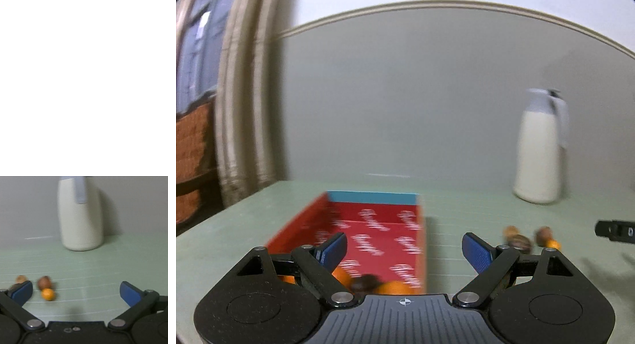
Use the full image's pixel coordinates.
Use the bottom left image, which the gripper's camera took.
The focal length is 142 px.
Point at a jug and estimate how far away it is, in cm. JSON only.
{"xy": [80, 211], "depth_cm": 36.8}
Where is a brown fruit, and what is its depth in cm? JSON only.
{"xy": [44, 282], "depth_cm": 24.3}
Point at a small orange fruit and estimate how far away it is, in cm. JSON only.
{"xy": [48, 294], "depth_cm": 22.8}
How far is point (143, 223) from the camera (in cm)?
51.7
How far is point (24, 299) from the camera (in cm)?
11.1
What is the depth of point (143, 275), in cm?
27.1
